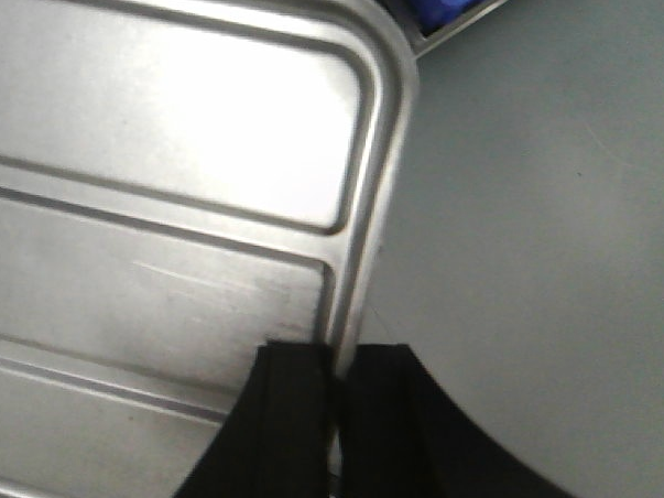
(1) How far from the camera would you say pixel (289, 114) is, in cm? Use a full sentence.
Solution: Seen from the camera, pixel (289, 114) lies at a depth of 11.3 centimetres.
(2) Depth to pixel (251, 375), please. [cm] Use a full sentence.
Solution: The photo places pixel (251, 375) at a depth of 10.0 centimetres.
(3) How far does pixel (361, 423) lie from the point of view of this shot, in cm? Use a full sentence.
Solution: The z-distance from the camera to pixel (361, 423) is 8.7 centimetres.
(4) How far is pixel (254, 61) from me, looking through this camera, in cm? Use a full sentence.
Solution: From the viewpoint of this photo, pixel (254, 61) is 11.2 centimetres away.
(5) Relative to the camera, is pixel (458, 434) nearer than pixel (166, 104)?
Solution: yes
